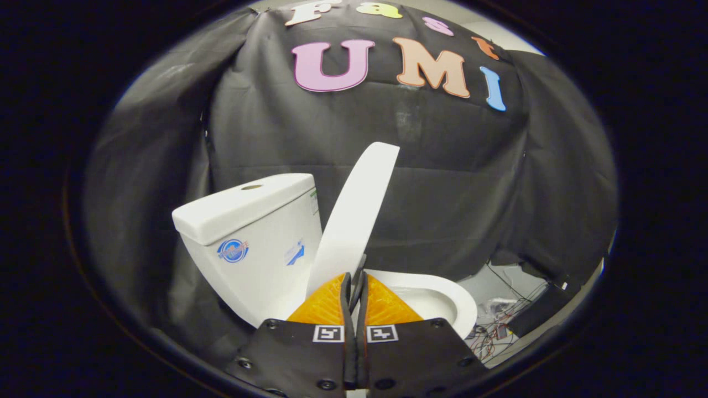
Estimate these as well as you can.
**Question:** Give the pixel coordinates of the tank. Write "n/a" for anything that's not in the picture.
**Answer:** (249, 237)

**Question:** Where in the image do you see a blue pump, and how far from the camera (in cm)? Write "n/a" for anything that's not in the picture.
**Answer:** n/a

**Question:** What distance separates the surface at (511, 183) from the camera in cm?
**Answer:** Approximately 71.2 centimetres.

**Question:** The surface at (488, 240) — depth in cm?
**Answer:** Approximately 79.5 centimetres.

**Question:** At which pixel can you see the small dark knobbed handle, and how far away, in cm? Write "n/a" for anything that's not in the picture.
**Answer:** n/a

